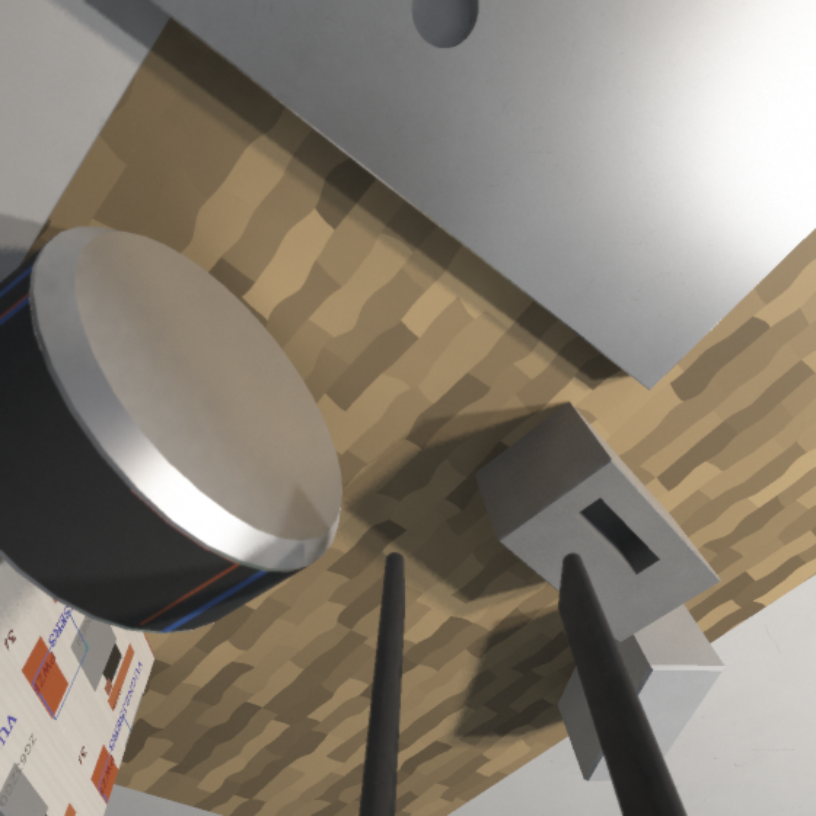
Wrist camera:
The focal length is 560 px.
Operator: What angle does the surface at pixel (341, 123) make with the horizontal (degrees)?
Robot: 0
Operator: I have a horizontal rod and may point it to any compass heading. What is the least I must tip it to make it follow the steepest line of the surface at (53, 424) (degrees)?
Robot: 30
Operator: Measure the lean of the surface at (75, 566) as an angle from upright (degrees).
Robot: 85
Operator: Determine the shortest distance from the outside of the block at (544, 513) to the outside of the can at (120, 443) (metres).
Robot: 0.05
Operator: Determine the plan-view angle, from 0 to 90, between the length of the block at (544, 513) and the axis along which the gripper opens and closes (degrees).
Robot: 49
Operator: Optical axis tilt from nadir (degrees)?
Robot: 30
